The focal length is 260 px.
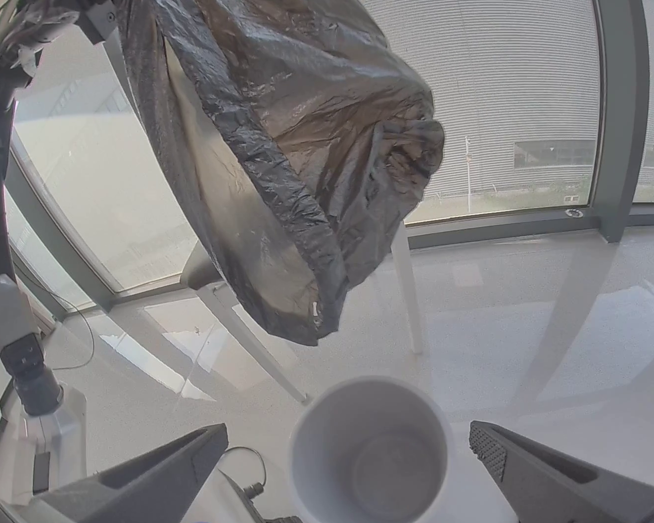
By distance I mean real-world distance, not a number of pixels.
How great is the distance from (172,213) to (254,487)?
1157 mm

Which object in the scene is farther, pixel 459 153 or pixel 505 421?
pixel 459 153

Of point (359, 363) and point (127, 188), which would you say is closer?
point (359, 363)

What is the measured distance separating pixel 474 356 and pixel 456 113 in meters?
0.722

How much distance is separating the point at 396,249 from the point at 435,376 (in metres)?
0.337

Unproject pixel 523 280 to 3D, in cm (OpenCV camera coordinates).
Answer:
(59.4, 4.0, 65.0)

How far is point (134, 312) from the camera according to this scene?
1.367 metres

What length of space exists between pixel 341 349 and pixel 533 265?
67.5 cm

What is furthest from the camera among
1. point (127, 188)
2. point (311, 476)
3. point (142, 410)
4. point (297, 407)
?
point (127, 188)

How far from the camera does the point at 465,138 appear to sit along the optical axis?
0.741 metres

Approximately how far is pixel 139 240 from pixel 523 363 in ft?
5.707

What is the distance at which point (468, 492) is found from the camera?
0.311 m

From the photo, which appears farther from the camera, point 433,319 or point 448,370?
point 433,319

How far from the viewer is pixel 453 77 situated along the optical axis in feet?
2.113

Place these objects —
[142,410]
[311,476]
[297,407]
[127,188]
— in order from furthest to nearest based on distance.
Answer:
[127,188]
[142,410]
[297,407]
[311,476]

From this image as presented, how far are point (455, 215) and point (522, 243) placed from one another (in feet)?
0.881

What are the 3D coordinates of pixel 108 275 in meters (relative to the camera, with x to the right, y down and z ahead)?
(-1.564, 0.043, 1.518)

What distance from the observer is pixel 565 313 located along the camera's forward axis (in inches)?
20.07

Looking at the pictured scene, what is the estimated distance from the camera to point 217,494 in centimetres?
27.0

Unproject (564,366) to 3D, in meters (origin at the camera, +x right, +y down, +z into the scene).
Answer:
(0.552, 0.224, 0.413)

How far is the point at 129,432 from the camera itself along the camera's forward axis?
0.663 metres

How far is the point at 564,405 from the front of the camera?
35.1cm

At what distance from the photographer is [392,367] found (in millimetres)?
595
